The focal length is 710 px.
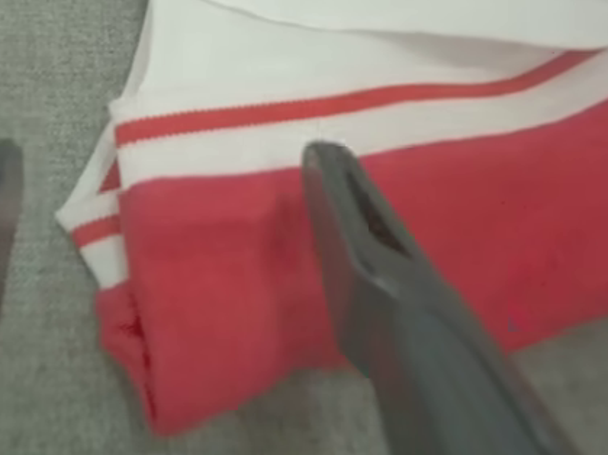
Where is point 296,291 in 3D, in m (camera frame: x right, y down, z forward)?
(-0.002, 0.011, 0.123)

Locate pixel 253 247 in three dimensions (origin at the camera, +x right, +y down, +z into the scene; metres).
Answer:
(-0.009, 0.003, 0.124)

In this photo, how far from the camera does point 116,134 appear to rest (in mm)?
128

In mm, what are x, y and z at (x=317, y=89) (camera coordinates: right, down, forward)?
(3, -28, 144)

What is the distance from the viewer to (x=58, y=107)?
0.133 meters

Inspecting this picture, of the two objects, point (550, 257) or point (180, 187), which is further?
point (550, 257)

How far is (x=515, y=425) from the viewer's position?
0.247 ft

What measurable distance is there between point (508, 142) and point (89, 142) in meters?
0.082

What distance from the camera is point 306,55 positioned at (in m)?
0.150

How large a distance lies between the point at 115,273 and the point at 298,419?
3.8cm

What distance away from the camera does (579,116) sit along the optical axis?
0.158m

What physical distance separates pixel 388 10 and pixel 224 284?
0.245 ft

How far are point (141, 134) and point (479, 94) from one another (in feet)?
0.242

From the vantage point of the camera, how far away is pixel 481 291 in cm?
13.8

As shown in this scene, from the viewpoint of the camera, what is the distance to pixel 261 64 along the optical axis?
14.6 cm

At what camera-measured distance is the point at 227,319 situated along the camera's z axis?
11.7 centimetres

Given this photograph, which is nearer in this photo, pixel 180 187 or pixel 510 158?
pixel 180 187

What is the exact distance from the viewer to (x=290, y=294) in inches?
4.85

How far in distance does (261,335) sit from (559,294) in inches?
2.30

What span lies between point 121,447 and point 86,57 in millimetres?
79
